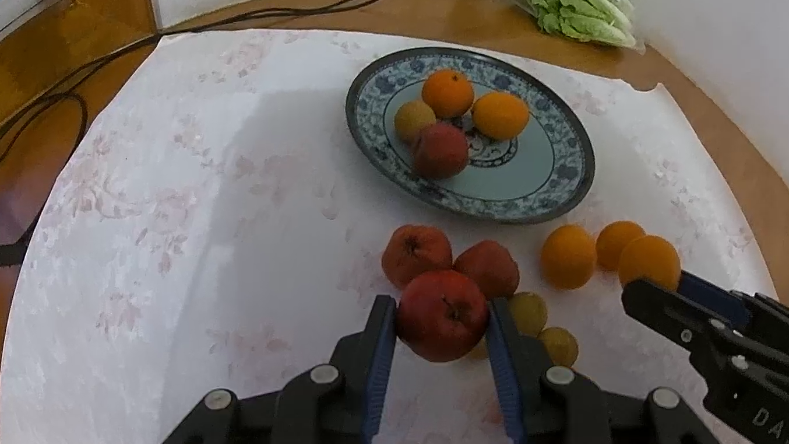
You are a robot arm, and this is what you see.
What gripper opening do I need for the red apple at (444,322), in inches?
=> 1.1 inches
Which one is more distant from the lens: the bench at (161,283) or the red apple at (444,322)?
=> the bench
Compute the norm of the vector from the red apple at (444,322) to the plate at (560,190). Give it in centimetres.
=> 14.8 centimetres
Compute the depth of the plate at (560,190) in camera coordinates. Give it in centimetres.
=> 22.1 centimetres
